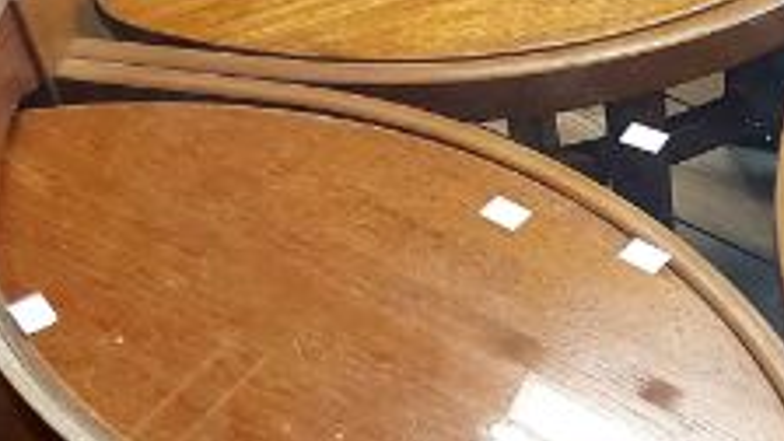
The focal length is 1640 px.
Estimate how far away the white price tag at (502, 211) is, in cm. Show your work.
Opposite edges: (486, 202), (526, 223)
True size ~ 2.8 cm
Apparent size = sqrt((526 - 486)**2 + (223 - 202)**2) = 45 px
Distance from the camera = focal length * true size / apparent size = 1640 * 2.8 / 45 = 102.0 cm
